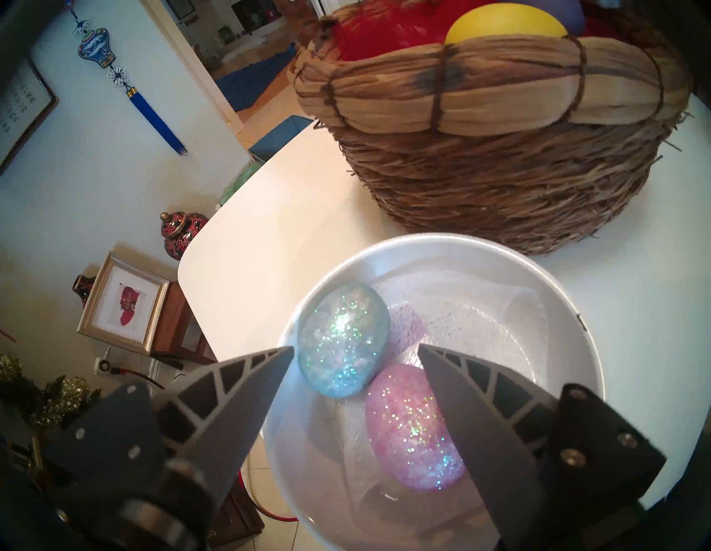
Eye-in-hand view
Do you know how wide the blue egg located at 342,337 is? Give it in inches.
Something like 1.9 inches.
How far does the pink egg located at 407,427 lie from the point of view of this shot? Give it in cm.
Looks like 9.2 centimeters.
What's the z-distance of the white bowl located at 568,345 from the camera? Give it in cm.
9.7 centimeters or so.
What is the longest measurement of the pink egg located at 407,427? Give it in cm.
4.7 centimeters.
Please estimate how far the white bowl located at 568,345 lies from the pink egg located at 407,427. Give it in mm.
I get 71 millimeters.
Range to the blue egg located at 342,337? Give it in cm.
Around 11.2 centimeters.
